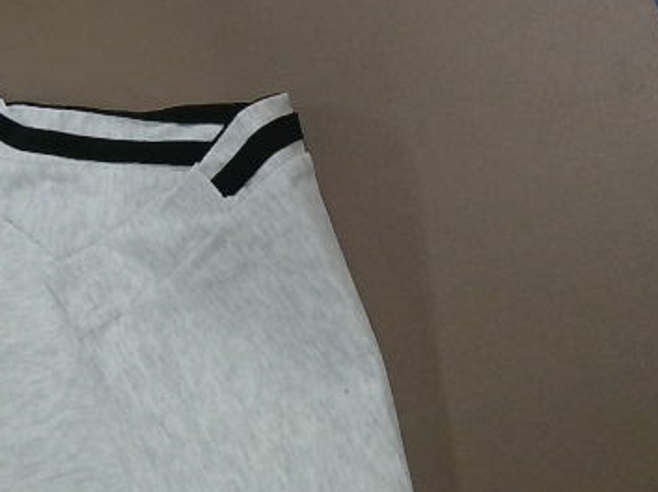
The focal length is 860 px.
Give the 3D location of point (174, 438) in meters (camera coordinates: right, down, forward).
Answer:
(-0.062, 0.077, 0.355)

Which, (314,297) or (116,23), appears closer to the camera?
(314,297)

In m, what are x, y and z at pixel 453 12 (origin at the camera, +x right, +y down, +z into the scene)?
(0.054, -0.102, 0.370)

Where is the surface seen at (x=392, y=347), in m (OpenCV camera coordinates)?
(0.025, 0.040, 0.340)

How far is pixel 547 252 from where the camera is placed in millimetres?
330

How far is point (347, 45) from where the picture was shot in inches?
15.09

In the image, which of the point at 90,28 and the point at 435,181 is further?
the point at 90,28

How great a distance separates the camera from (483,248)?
338mm

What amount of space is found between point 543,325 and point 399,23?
0.486 feet

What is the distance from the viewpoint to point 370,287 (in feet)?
1.148

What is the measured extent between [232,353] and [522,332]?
117 millimetres

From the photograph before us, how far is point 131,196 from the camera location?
0.395m

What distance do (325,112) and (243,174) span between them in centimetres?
5.6

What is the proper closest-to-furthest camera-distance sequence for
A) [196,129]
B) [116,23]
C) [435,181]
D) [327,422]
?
[327,422] → [435,181] → [196,129] → [116,23]

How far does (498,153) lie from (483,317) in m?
0.068

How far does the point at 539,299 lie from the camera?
326 mm

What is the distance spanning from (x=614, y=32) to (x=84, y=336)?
25.6 centimetres

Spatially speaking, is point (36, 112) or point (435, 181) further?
point (36, 112)

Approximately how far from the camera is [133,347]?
36.8 centimetres

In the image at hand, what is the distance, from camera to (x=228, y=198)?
1.131 feet

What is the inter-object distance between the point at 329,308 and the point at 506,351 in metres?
0.069

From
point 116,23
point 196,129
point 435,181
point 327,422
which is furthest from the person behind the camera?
point 116,23

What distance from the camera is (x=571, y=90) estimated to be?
34.3 centimetres
